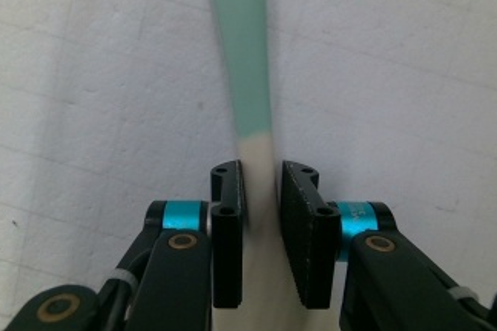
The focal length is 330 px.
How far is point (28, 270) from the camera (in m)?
0.116
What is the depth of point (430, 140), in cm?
10.5
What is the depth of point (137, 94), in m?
0.107
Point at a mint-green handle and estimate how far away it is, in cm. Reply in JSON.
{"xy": [250, 54], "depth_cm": 10.3}
